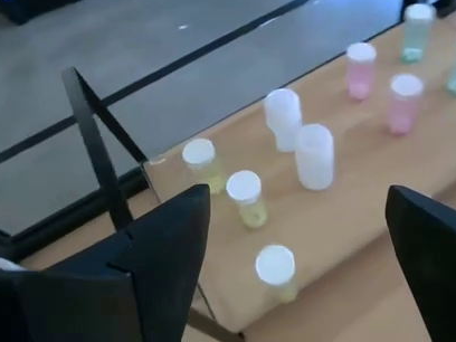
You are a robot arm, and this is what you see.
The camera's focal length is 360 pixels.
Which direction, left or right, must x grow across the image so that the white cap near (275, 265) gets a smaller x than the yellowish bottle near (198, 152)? left
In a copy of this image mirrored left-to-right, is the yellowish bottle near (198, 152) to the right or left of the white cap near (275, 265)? right
